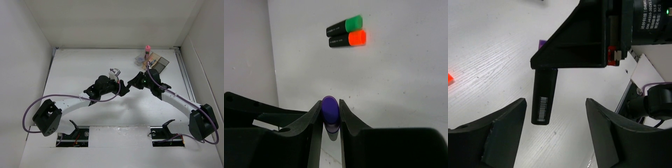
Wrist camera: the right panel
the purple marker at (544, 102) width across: 0.9 inches
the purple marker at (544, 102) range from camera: 6.4 inches
